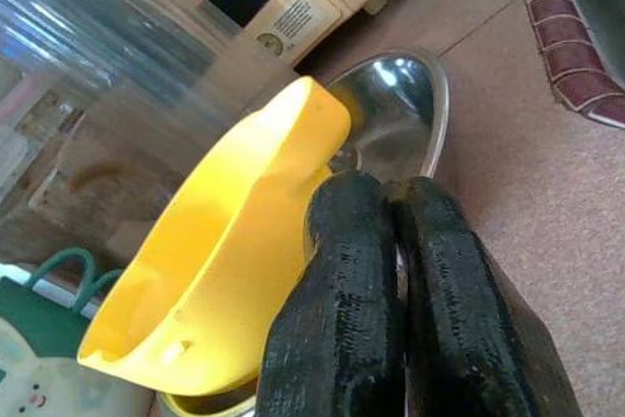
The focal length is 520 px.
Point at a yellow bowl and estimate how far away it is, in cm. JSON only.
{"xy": [181, 327], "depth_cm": 15.7}
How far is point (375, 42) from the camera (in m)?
0.322
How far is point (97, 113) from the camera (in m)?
0.287
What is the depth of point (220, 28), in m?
0.301
